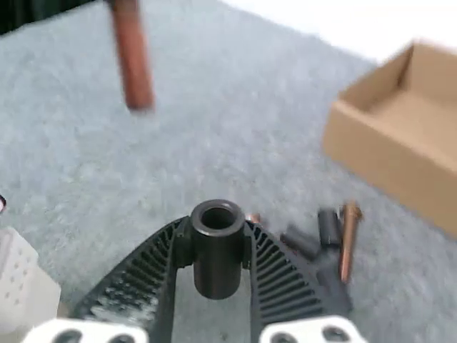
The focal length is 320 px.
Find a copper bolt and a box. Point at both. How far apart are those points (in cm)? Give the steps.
Copper bolt: pixel (351, 212), depth: about 29.9 cm
Box: pixel (395, 141), depth: about 28.5 cm
Offset across the image: about 7.3 cm
Depth offset = 29.9 - 28.5 = 1.4 cm
Distance = sqrt(offset across the image^2 + depth offset^2) = sqrt(7.3^2 + 1.4^2) = 7.4 cm
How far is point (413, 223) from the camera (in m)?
0.31
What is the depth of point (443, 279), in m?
0.27
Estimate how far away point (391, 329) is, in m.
0.25
